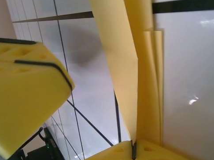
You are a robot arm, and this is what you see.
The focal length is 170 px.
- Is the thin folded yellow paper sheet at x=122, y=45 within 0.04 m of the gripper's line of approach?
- no
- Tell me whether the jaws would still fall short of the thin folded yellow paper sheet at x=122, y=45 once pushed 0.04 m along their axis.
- no
